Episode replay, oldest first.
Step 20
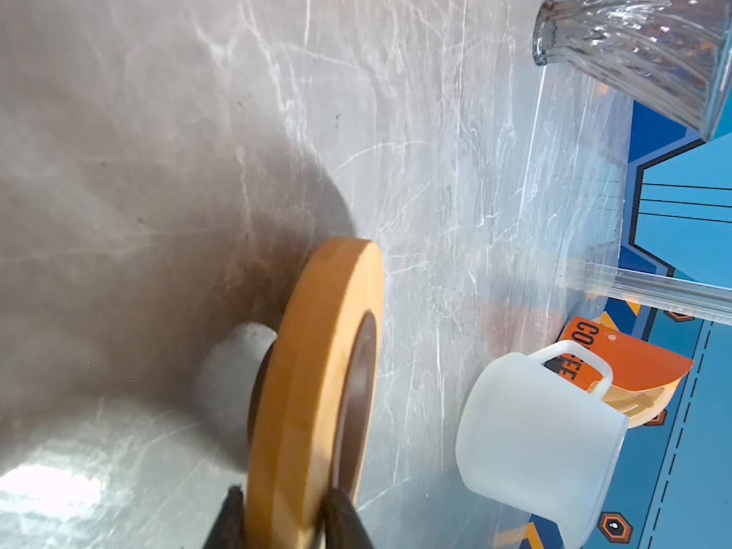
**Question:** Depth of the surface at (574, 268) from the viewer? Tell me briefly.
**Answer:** Roughly 527mm.

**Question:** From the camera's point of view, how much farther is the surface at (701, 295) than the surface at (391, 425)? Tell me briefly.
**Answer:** By about 656mm.

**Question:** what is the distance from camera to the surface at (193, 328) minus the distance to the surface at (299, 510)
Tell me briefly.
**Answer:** Roughly 27mm.

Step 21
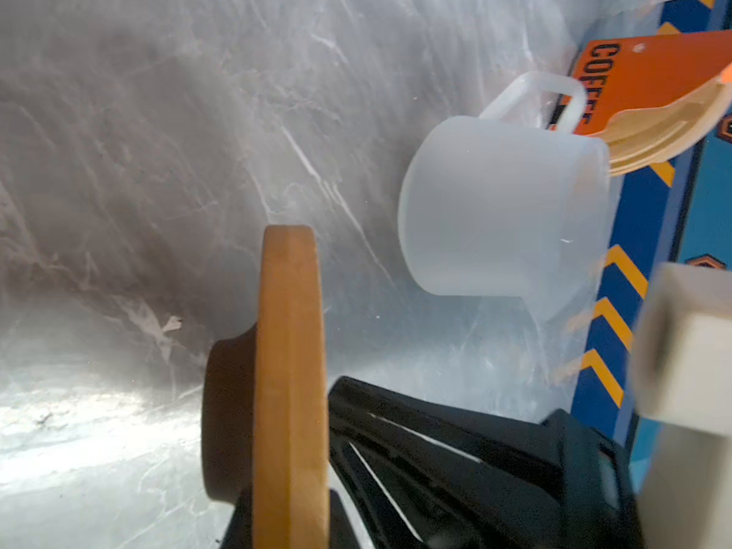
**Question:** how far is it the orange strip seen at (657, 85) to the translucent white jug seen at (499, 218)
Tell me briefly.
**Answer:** About 271mm, straight-line.

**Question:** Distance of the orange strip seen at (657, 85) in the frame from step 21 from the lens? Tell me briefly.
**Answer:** Close to 396mm.

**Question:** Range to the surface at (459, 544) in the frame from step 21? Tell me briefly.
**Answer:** That's 134mm.

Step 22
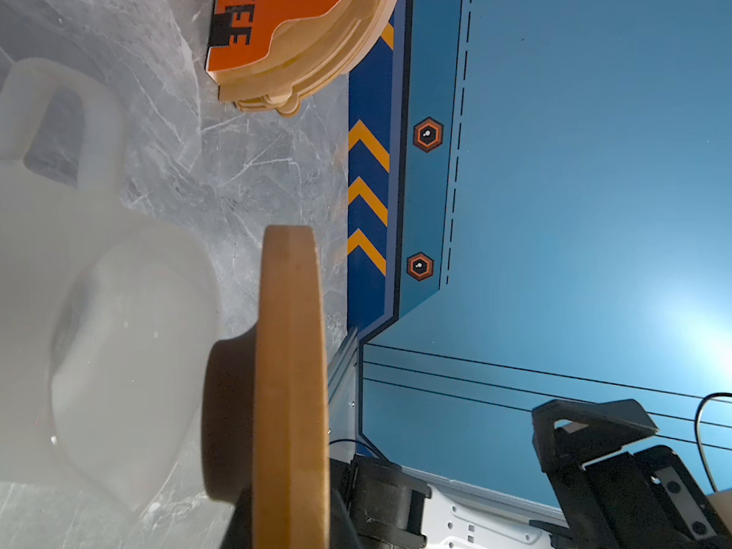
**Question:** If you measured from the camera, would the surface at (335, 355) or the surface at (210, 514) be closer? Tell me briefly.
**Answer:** The closer one is the surface at (210, 514).

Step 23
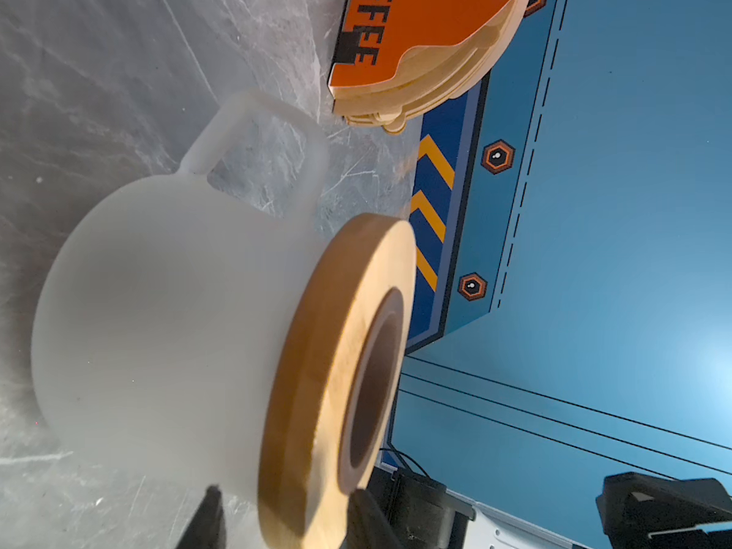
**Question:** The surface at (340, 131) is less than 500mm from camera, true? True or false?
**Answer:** True

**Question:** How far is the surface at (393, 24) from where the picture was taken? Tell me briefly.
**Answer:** 281mm.

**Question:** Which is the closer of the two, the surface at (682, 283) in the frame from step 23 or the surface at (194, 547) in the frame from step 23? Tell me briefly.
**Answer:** It looks like the surface at (194, 547) in the frame from step 23 is nearer.

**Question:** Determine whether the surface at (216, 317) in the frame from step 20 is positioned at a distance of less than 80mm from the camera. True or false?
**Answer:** False

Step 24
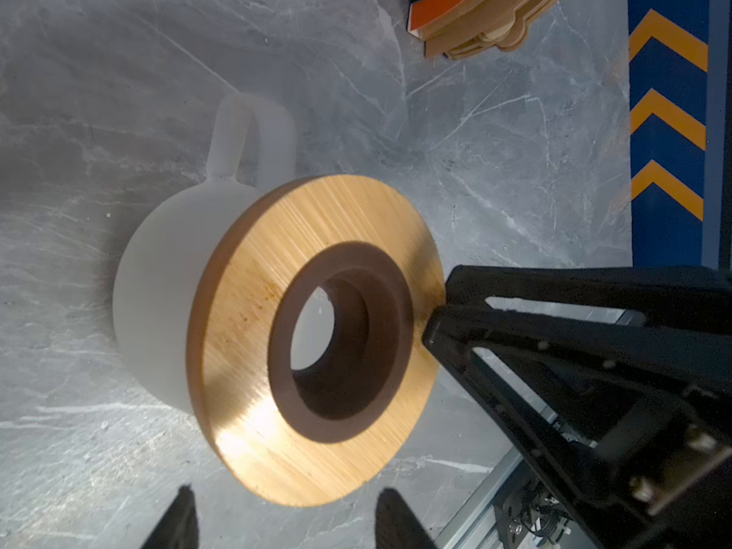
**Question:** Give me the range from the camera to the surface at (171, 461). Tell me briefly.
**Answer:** 191mm, roughly.

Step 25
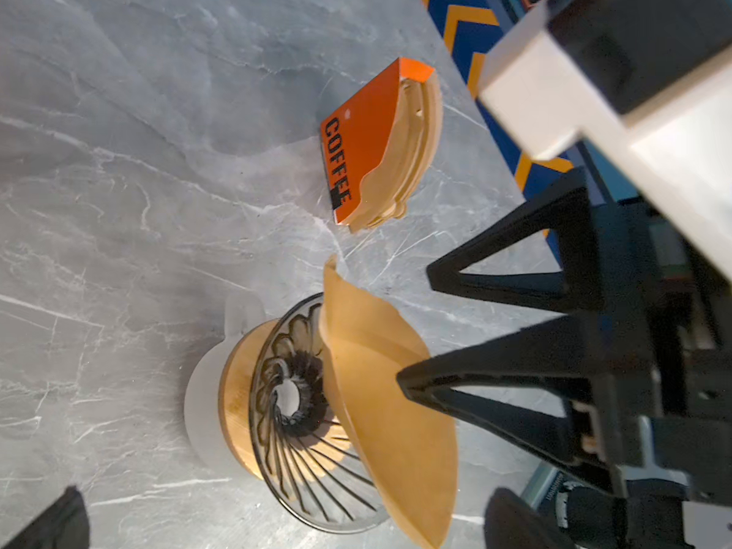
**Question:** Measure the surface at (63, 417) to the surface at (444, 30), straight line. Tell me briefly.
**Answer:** Around 758mm.

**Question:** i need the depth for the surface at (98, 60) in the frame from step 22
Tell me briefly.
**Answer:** 177mm from the camera.

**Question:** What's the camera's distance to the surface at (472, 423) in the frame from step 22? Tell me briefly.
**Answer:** Somewhere near 790mm.

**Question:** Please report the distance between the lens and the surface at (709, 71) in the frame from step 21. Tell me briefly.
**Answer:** The depth is 382mm.

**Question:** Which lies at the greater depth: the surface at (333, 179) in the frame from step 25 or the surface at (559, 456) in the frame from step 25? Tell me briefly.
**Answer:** The surface at (333, 179) in the frame from step 25 is more distant.

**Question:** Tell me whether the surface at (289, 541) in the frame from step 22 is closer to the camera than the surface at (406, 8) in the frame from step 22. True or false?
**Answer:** True

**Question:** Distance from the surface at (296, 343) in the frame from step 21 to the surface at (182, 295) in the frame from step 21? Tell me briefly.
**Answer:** About 100mm.

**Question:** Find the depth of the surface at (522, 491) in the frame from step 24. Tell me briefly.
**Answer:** The surface at (522, 491) in the frame from step 24 sits about 456mm away.

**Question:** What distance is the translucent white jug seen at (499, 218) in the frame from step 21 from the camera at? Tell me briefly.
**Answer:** Its depth is about 222mm.

